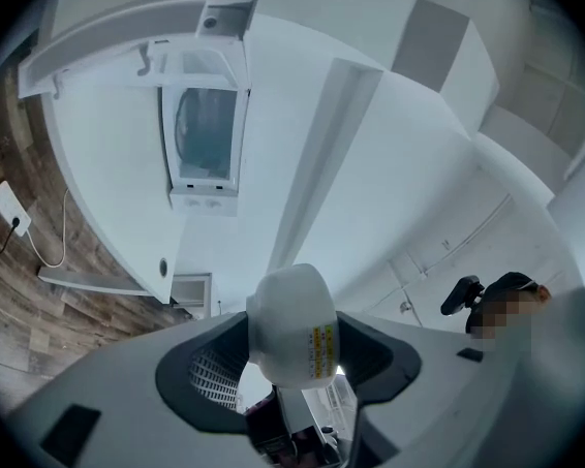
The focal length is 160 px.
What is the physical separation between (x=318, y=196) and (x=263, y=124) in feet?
1.634

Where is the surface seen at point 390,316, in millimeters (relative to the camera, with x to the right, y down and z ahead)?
(1398, 1193, 1867)

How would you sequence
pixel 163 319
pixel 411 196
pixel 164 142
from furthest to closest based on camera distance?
pixel 163 319 > pixel 411 196 > pixel 164 142

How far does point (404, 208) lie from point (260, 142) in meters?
1.195

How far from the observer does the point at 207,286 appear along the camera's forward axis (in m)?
1.396

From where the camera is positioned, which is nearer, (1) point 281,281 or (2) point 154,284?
(1) point 281,281

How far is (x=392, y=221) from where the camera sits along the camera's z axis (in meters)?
1.234

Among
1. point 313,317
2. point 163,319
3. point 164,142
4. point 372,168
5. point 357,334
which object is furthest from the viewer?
point 163,319

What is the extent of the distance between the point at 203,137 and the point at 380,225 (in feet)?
4.426

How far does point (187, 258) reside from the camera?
1202 mm

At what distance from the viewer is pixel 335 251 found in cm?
137.0

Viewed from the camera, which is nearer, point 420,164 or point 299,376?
point 299,376

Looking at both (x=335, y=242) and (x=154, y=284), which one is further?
(x=335, y=242)

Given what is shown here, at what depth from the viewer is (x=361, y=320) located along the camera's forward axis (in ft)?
0.272

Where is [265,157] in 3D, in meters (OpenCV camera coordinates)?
(-0.141, -0.392, 0.745)

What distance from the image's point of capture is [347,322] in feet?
0.275

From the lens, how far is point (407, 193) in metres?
0.987

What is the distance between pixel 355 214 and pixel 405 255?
4.283ft

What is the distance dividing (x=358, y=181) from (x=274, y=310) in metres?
0.873

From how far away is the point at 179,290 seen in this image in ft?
5.195

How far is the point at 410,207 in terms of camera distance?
1133 millimetres

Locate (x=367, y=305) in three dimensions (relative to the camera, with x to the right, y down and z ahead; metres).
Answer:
(1.245, 1.193, 2.318)

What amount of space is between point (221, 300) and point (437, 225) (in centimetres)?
295.3
